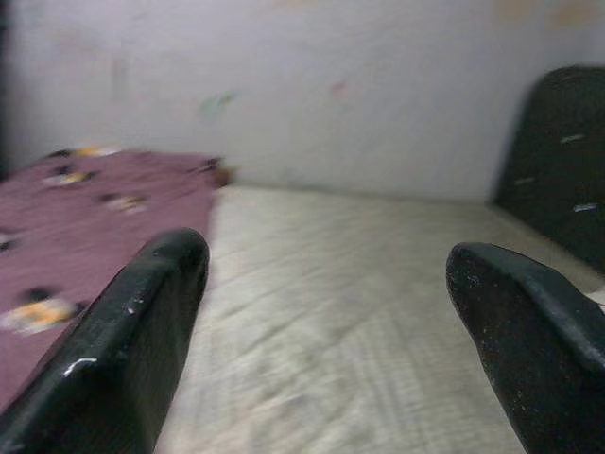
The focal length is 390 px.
**Order the point at (34, 184) and the point at (246, 279) by distance to the camera: which is closest?**
The point at (246, 279)

**Depth estimate for the point at (409, 377), please.**
635mm

**Tell me the distance from the camera to the point at (354, 365).**
644mm

**Am I right that the point at (215, 338) is closer to the camera than the point at (126, 297), or not? (yes/no)**
No

**How far off is the point at (522, 329) from whoever took this picture?**
71mm

